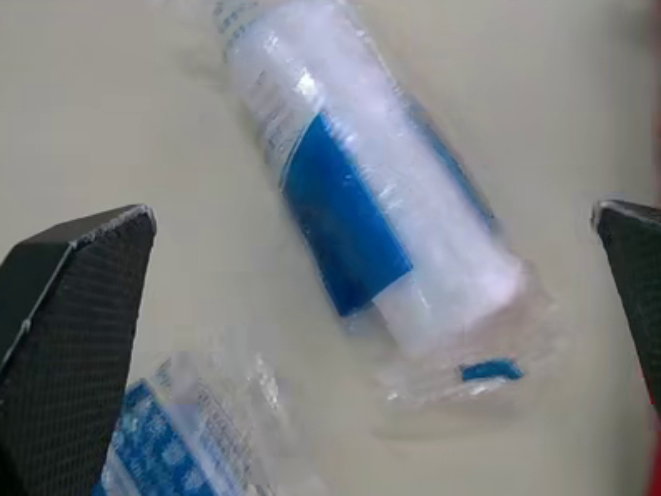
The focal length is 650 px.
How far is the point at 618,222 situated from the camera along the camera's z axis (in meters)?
0.096

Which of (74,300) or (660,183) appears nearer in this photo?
(74,300)

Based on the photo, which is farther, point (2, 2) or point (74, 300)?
point (2, 2)

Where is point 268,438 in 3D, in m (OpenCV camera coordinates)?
(-0.013, 0.039, 0.139)

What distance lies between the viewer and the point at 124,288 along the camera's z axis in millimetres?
89

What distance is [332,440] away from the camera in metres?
0.141

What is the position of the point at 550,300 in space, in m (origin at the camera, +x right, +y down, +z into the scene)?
(0.052, 0.012, 0.159)

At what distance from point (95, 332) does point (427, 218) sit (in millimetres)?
86

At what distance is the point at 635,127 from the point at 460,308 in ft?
0.263

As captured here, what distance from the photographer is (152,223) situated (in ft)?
0.342

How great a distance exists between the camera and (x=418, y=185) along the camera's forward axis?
0.149 metres

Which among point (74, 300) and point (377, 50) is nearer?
point (74, 300)

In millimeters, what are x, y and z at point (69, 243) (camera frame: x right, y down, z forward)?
(-30, -1, 73)

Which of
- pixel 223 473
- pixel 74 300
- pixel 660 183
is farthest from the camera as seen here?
pixel 660 183

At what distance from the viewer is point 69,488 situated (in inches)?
2.77

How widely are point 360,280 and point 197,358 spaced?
40mm

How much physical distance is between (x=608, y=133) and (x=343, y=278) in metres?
0.086

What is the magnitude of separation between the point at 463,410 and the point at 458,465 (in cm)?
1.2

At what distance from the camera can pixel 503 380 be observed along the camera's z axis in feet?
0.493

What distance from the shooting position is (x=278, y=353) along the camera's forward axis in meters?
0.147

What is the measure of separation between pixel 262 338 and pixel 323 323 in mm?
14

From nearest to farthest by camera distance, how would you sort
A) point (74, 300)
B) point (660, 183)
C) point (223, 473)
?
point (74, 300)
point (223, 473)
point (660, 183)

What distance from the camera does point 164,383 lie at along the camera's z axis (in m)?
0.137
